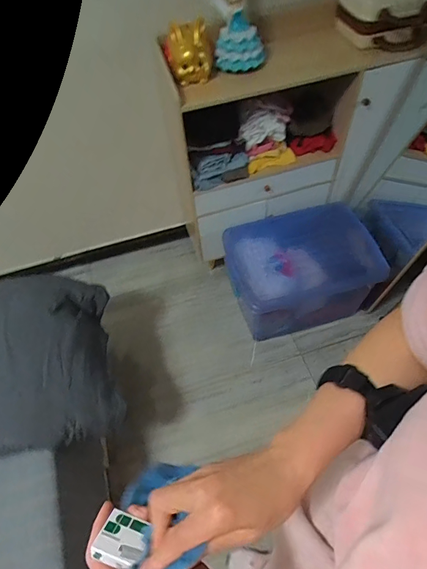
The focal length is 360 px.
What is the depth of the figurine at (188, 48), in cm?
102.1
